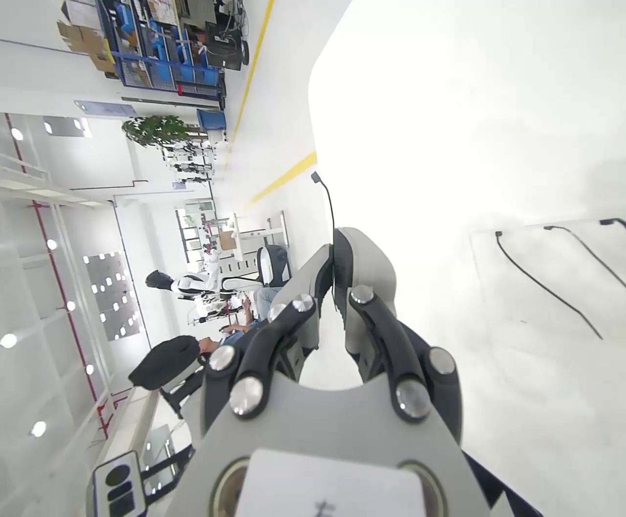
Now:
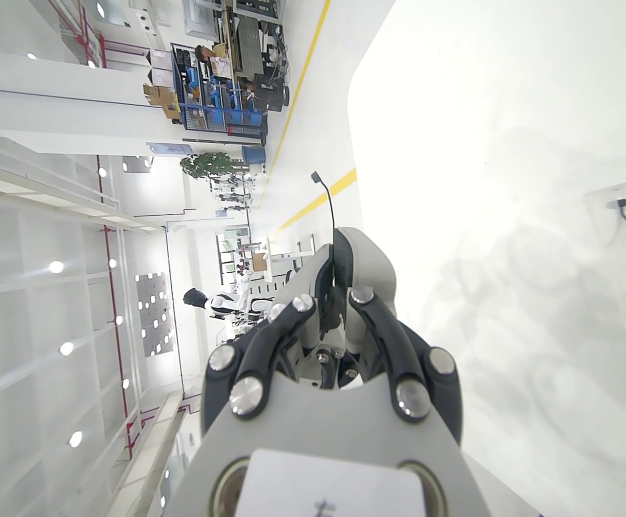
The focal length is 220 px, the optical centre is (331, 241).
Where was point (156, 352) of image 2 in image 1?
[121, 335]
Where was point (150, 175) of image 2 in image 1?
[85, 139]
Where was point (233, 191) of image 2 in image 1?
[190, 160]
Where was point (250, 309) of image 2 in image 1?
[221, 288]
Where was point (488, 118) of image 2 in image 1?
[424, 146]
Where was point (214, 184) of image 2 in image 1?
[168, 153]
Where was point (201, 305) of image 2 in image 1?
[167, 287]
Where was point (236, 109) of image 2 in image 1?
[186, 64]
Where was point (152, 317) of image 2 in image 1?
[110, 301]
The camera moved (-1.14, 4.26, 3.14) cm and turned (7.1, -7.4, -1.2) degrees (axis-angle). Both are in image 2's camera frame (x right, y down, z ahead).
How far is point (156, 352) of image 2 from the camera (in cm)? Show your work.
In image 1: (121, 335)
Lens distortion: small
Corrected for the turn = (121, 335) rotated by (-7.1, 7.4, 1.2) degrees = (158, 353)
Shift in x = 158 - 156 = 2 px, too small to triangulate
Estimated depth ≈ 559.2 cm
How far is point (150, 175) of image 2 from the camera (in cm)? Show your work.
In image 1: (85, 139)
Lens distortion: small
Corrected for the turn = (85, 139) rotated by (-7.1, 7.4, 1.2) degrees = (151, 176)
Shift in x = 151 - 150 = 1 px, too small to triangulate
Estimated depth ≈ 569.8 cm
